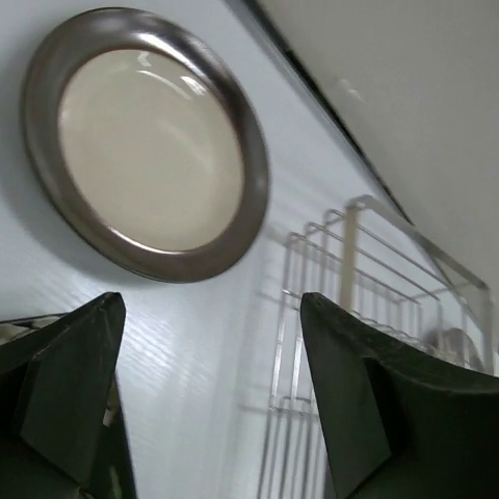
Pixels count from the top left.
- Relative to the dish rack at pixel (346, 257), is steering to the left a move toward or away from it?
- Away from.
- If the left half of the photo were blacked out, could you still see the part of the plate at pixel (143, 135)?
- No.
